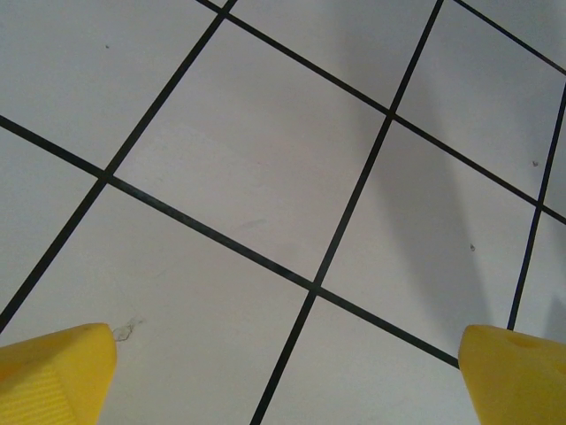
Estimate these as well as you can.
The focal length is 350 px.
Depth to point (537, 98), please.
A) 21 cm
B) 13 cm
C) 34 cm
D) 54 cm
A) 21 cm
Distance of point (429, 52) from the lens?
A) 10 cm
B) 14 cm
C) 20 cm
C) 20 cm
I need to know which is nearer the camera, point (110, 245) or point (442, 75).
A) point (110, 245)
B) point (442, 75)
A) point (110, 245)
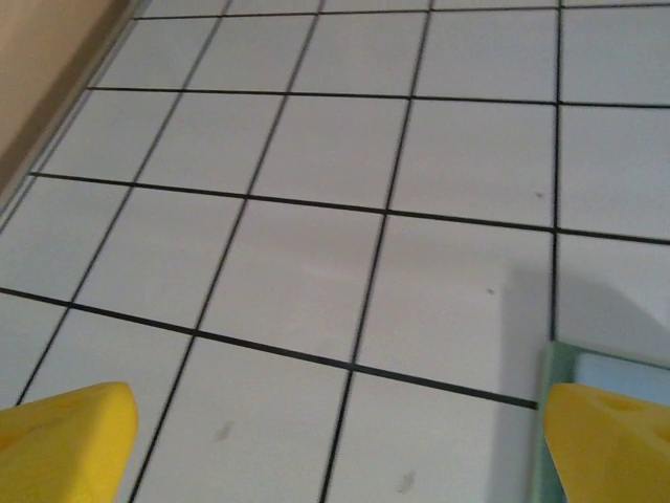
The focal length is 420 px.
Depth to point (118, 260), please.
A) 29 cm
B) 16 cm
A) 29 cm
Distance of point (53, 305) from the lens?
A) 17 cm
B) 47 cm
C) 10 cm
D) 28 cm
D) 28 cm
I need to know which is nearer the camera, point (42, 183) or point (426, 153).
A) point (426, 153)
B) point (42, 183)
A) point (426, 153)
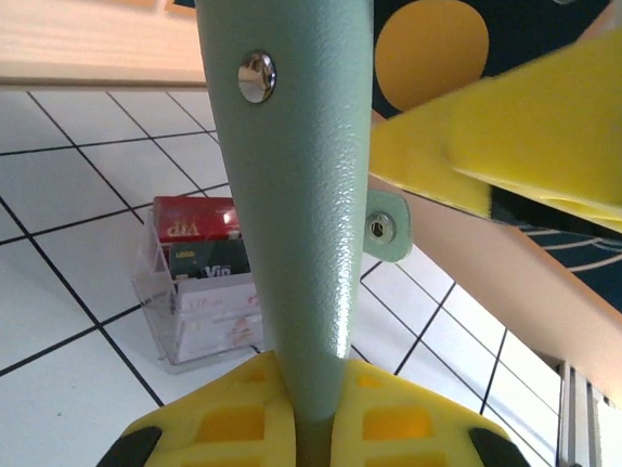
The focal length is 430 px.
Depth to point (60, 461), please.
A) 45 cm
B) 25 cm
B) 25 cm
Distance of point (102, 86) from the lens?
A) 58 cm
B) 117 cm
A) 58 cm
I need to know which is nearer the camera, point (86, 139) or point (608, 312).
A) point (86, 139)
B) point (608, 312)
A) point (86, 139)
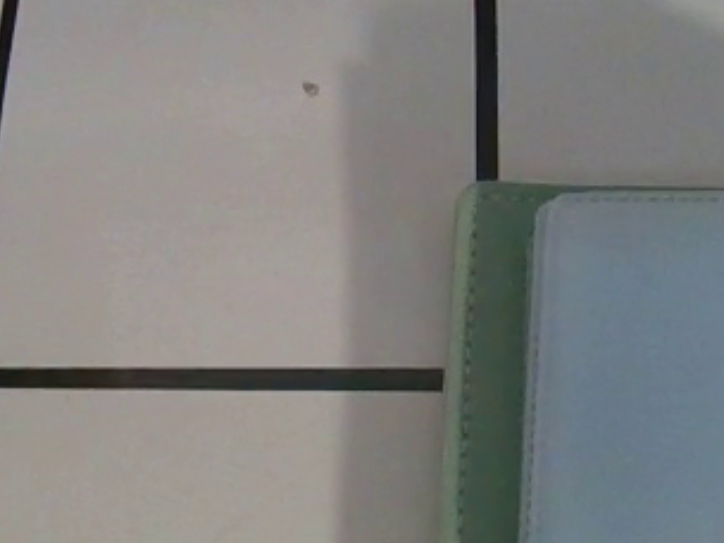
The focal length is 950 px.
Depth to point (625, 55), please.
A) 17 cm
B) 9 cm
A) 17 cm
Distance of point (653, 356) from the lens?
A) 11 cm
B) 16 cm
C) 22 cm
B) 16 cm
